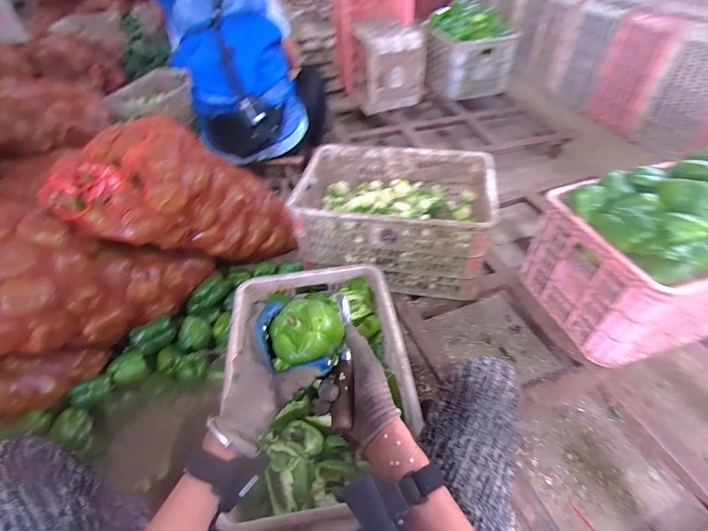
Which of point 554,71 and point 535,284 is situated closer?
point 535,284

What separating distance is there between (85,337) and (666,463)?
137.8cm

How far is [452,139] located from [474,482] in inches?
67.12

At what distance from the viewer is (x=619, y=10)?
5.483 feet

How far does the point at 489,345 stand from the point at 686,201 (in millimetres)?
547

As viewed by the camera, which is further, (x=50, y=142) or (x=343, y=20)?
(x=343, y=20)

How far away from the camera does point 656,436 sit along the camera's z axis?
0.76 m

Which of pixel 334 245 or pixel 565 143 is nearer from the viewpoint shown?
pixel 334 245

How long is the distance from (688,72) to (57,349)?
92.27 inches

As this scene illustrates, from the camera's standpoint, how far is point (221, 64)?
1.16m

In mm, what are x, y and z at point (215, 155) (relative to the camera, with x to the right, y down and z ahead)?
(-406, -321, 1052)

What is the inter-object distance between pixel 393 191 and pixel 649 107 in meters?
1.39

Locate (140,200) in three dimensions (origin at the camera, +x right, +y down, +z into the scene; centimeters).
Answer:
(-47.3, -14.4, 79.7)

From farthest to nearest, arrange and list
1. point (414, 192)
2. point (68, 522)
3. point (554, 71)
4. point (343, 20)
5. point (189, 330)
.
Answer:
point (554, 71) > point (343, 20) > point (414, 192) > point (189, 330) > point (68, 522)

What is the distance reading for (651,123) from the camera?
161.0 centimetres

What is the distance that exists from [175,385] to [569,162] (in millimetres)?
1845

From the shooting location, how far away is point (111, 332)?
3.017 feet

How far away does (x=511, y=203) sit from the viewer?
134.8 cm

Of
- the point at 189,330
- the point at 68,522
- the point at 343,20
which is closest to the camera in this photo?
the point at 68,522

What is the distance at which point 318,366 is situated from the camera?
41.2 centimetres

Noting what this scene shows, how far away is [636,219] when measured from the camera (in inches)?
28.80

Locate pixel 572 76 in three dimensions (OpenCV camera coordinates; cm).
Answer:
(120.8, -104.3, 198.5)

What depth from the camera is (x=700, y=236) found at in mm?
683
